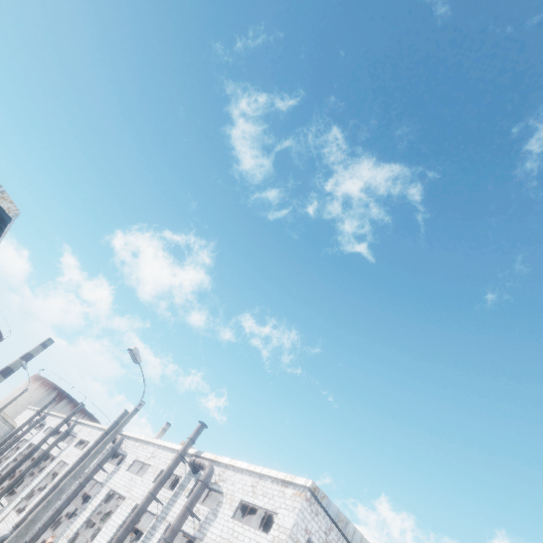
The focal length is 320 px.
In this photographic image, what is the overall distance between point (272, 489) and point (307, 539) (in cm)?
281

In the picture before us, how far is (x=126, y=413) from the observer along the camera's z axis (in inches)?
1285

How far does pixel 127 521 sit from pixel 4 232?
1923 cm

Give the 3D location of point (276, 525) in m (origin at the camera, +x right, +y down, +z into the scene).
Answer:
(0.26, 12.79, 15.44)

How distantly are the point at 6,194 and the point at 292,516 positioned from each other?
17.9 metres

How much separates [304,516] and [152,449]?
1621cm

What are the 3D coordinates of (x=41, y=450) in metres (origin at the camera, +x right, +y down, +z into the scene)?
(-29.56, 23.03, 39.77)

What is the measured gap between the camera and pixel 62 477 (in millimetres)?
27588

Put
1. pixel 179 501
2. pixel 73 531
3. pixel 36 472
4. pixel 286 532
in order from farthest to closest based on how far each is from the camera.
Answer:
pixel 36 472, pixel 73 531, pixel 179 501, pixel 286 532

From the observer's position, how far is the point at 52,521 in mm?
23350

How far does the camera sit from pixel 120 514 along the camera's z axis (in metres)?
21.6

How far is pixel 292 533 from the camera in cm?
1497

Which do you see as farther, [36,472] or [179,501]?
[36,472]

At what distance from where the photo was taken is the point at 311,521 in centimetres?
1606

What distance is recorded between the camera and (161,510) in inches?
790

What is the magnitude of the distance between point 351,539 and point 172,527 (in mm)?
10144

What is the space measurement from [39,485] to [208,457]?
79.4 feet

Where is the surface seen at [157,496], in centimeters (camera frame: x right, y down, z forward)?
(-789, 1564, 2134)

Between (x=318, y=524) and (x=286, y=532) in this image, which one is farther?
(x=318, y=524)

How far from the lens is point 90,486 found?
2790 centimetres

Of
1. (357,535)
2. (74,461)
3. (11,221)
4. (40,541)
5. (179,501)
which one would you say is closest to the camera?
(11,221)

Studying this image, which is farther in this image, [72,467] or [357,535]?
[72,467]

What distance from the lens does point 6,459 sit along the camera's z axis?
4362 centimetres
